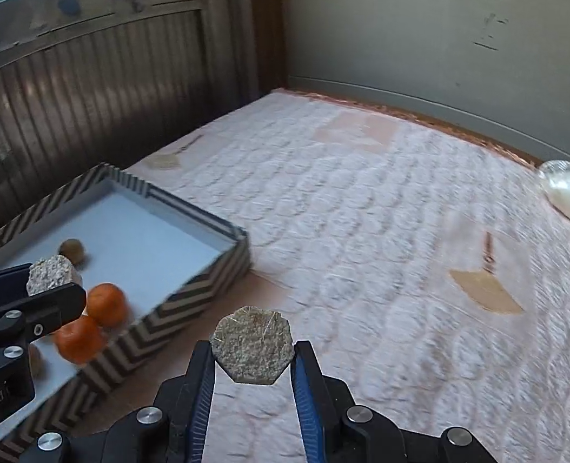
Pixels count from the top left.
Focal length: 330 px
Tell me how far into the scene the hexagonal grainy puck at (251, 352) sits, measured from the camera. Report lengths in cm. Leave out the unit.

10.8

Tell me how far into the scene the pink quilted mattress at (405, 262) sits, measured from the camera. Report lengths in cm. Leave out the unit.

26.3

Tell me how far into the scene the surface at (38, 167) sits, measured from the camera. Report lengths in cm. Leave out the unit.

37.8

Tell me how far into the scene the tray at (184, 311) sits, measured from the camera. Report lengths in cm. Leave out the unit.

20.3

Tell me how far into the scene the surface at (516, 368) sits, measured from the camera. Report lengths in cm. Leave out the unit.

18.1

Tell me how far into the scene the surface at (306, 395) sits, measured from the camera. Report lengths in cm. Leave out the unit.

8.9

